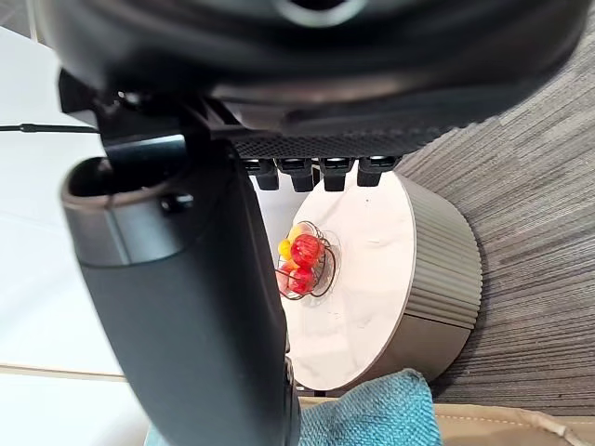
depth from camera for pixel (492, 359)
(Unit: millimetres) 601 millimetres
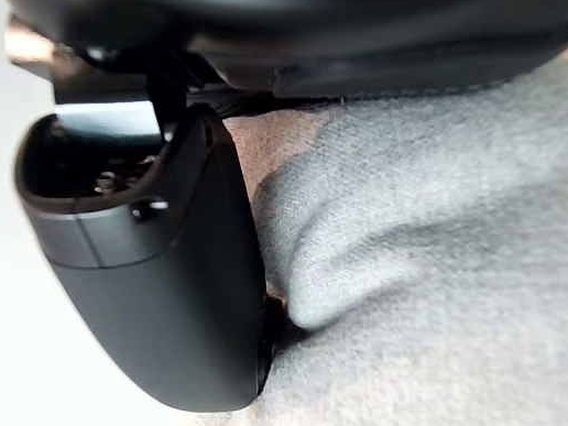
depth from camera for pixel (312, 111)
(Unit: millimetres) 74 millimetres
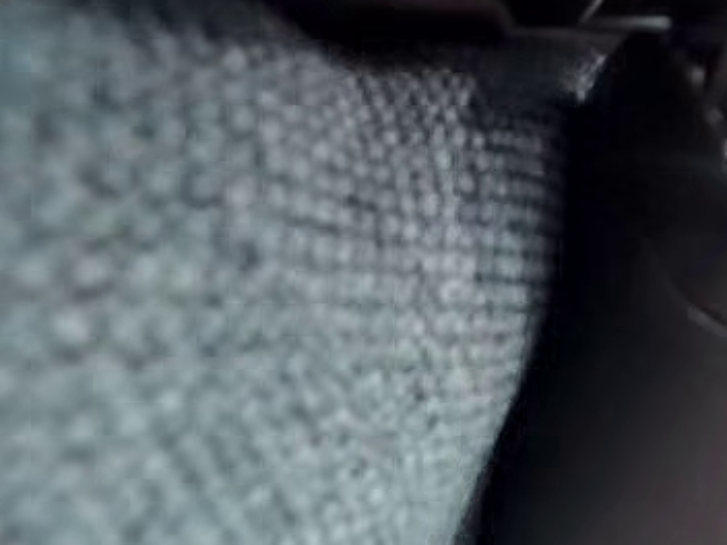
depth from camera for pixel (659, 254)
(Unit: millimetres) 51 millimetres
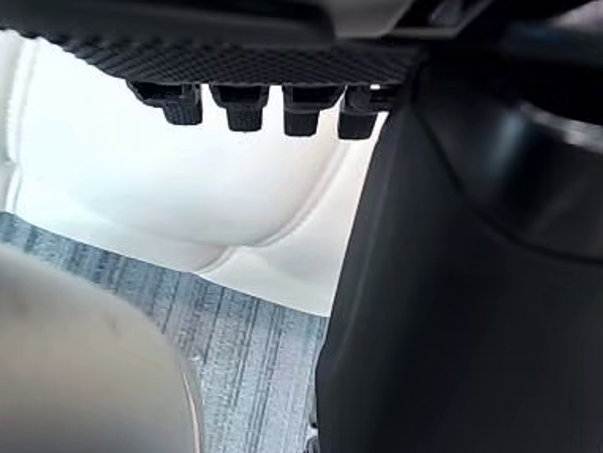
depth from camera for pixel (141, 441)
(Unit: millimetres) 82 millimetres
